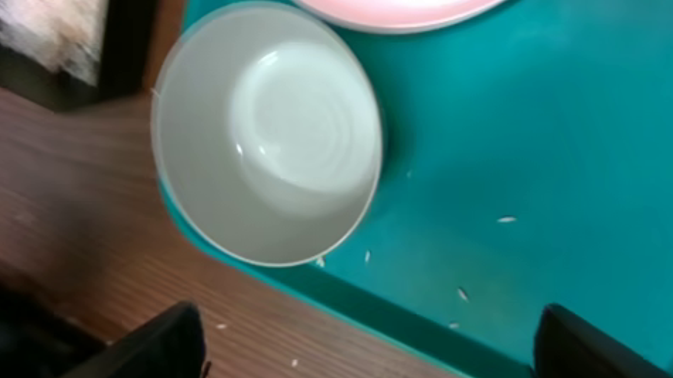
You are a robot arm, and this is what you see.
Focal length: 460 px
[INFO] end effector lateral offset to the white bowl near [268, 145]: left: 0.056 m
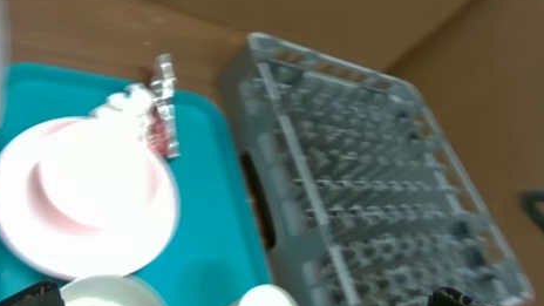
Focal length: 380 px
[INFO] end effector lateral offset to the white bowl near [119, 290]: left: 0.118 m
